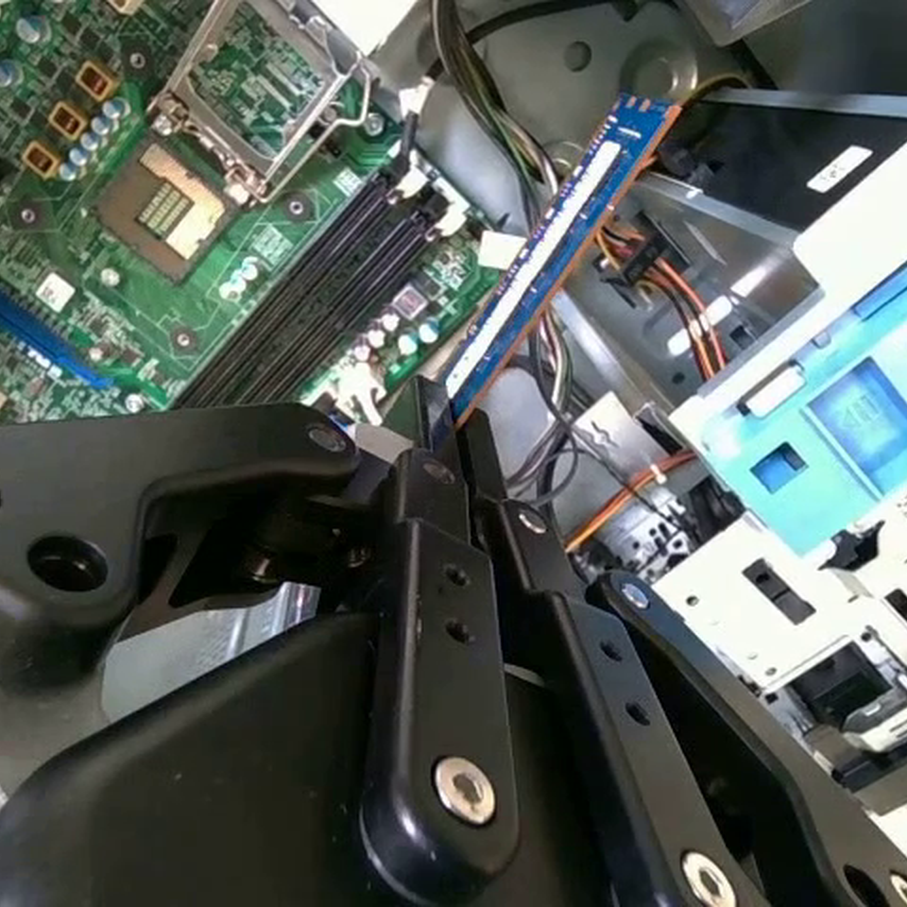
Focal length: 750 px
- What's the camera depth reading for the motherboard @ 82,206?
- 29.5 cm
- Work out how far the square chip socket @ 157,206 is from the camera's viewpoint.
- 29.6 cm
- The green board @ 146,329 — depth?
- 31.9 cm
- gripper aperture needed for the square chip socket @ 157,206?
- 4.3 cm
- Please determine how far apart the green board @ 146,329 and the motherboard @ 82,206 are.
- 5.4 cm
